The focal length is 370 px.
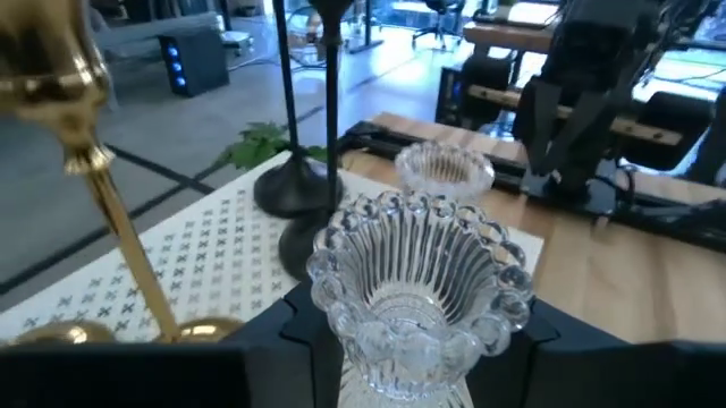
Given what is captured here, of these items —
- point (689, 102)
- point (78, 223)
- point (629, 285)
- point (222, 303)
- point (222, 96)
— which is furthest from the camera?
point (222, 96)

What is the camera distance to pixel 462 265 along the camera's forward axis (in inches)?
3.58

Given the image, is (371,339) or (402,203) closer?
(371,339)

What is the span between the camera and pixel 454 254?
0.304 feet

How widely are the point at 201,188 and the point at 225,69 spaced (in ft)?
6.54

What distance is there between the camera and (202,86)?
3.54 metres

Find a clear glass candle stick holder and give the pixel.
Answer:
(414, 272)

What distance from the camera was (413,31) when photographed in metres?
4.80

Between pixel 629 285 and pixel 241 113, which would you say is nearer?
pixel 629 285

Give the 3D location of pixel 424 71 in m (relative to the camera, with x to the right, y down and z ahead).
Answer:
(0.670, -1.548, 4.141)

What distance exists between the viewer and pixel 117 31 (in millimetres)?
2974

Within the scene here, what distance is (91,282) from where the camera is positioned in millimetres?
221

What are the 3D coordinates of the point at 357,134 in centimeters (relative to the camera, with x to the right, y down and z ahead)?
(-1.5, -14.9, 73.3)

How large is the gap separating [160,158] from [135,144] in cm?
36.2

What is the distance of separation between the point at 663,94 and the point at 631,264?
26.9cm

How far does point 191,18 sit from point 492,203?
4083mm

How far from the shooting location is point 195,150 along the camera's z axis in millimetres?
2625

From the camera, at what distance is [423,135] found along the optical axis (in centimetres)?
77.2
